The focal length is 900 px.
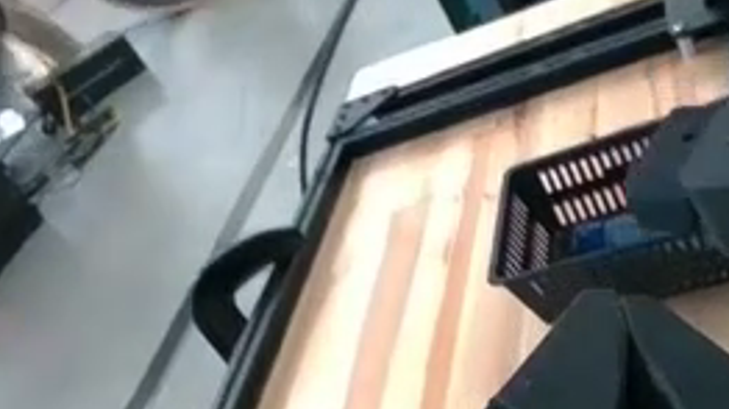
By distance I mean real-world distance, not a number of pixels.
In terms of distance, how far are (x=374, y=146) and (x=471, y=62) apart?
0.386 feet

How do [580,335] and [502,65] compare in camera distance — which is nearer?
[580,335]

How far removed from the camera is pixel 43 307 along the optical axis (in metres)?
3.299

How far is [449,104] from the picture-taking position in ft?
2.586

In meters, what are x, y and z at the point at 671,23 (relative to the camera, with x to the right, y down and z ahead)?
(0.242, -0.143, 0.681)

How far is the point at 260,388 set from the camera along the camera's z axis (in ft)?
2.023

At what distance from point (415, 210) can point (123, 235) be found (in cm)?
289.5

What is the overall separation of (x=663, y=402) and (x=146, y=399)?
251.4 cm

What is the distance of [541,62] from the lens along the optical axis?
761 mm

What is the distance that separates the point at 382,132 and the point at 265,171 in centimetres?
253.3

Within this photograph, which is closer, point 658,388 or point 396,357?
point 658,388

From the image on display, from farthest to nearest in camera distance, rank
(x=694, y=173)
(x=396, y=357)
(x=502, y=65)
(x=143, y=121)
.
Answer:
1. (x=143, y=121)
2. (x=502, y=65)
3. (x=396, y=357)
4. (x=694, y=173)

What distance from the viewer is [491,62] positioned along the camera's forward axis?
2.649 ft

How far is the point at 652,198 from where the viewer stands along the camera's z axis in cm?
35.1

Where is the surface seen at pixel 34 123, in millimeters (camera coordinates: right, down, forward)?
(-1507, -381, 4562)

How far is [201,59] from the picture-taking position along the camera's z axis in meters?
4.832

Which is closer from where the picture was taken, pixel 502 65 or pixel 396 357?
pixel 396 357

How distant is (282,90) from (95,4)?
2.234 m

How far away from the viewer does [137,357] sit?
8.793 ft

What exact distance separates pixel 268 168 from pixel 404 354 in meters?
2.796

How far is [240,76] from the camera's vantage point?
434.0 cm

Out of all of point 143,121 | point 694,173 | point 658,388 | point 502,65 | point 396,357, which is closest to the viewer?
point 658,388

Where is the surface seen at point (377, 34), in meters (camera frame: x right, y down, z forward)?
(0.069, -0.729, 3.923)
